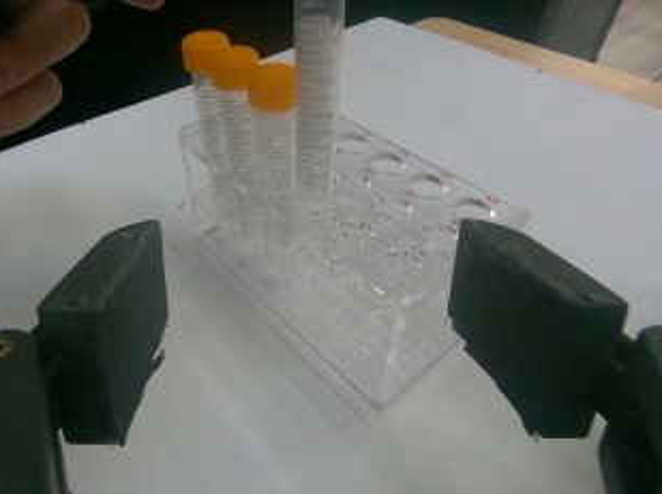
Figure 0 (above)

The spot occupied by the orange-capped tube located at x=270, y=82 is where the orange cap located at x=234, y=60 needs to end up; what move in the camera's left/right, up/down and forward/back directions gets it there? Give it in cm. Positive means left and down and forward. (-1.5, 1.4, -1.4)
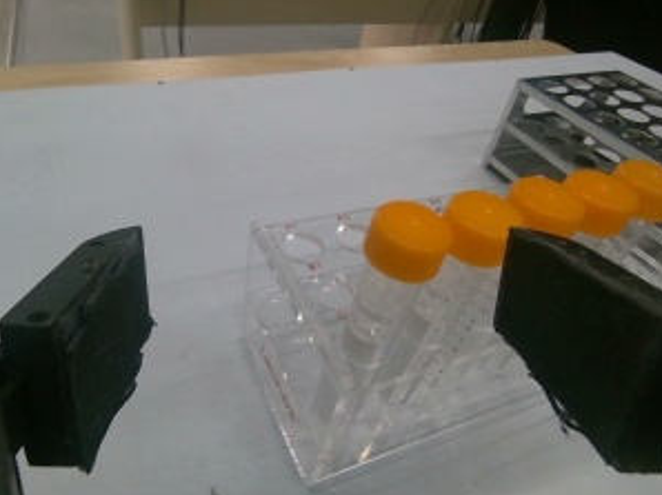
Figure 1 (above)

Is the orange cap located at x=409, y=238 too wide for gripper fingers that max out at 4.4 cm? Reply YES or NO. NO.
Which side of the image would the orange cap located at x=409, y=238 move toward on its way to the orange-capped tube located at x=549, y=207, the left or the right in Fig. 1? right
